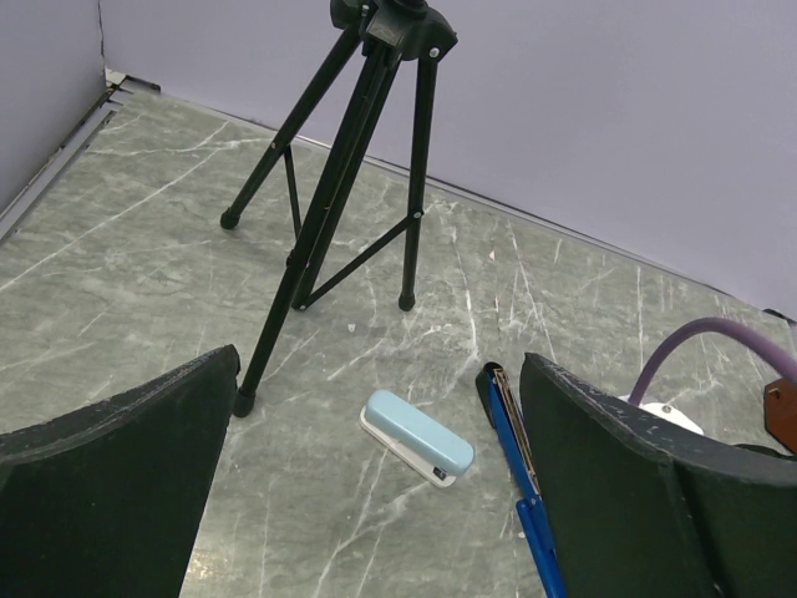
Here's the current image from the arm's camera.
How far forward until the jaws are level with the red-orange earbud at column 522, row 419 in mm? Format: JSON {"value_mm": null}
Give the pixel coordinates of a stapler. Format: JSON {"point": [504, 417]}
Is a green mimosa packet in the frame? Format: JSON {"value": false}
